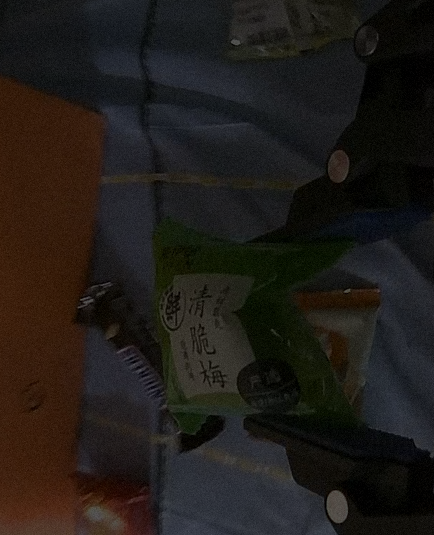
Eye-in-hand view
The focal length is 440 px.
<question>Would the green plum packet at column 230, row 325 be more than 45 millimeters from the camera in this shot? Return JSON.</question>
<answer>{"answer": true}</answer>
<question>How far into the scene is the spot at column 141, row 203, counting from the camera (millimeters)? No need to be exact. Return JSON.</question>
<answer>{"answer_mm": 255}</answer>
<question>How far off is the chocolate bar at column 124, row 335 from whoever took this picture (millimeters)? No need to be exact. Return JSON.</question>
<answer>{"answer_mm": 242}</answer>
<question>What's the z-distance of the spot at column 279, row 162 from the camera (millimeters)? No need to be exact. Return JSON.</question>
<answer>{"answer_mm": 223}</answer>
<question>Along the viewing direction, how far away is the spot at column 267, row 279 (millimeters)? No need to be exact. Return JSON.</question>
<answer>{"answer_mm": 107}</answer>
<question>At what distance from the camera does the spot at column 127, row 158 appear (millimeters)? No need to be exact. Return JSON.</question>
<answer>{"answer_mm": 258}</answer>
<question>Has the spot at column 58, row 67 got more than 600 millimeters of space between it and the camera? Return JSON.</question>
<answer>{"answer": false}</answer>
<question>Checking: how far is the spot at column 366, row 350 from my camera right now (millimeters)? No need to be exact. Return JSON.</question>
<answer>{"answer_mm": 201}</answer>
